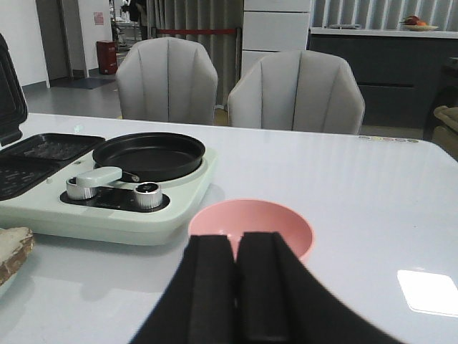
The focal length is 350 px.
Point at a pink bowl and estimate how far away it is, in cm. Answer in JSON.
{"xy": [231, 218], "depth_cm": 42.4}
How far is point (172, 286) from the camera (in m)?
0.09
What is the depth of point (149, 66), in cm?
175.8
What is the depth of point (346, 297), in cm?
36.5
